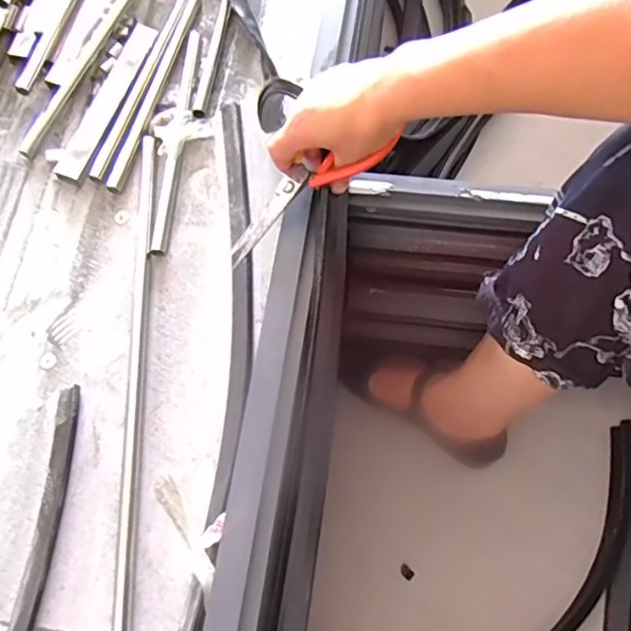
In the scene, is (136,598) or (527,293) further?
(136,598)

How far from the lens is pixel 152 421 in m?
0.773

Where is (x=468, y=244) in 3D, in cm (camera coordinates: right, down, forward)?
(15.7, -7.3, 58.8)

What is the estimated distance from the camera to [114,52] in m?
1.015

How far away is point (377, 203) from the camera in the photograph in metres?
0.537

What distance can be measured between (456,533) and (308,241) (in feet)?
1.413

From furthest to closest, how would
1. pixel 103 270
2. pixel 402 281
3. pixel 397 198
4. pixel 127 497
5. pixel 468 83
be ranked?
pixel 103 270, pixel 127 497, pixel 402 281, pixel 397 198, pixel 468 83

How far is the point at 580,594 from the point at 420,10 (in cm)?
98.0

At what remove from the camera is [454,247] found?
0.588 metres

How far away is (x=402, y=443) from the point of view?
2.452 feet

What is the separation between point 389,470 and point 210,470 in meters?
0.231

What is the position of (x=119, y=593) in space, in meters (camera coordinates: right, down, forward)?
(-0.237, 0.335, 0.691)

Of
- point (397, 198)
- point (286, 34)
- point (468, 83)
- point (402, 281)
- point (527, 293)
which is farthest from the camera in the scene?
point (286, 34)

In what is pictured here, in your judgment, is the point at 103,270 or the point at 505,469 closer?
the point at 505,469

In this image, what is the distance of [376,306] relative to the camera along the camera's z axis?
668 mm

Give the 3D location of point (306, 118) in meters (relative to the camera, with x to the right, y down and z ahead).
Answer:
(-0.007, -0.154, 0.446)

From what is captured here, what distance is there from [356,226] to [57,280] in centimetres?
51.7

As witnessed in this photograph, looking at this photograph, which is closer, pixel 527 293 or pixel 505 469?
pixel 527 293

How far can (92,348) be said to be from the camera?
0.814 m

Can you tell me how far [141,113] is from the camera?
37.59 inches

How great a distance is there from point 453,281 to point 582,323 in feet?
0.755

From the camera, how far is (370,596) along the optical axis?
2.212 ft

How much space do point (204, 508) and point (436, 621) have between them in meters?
0.306
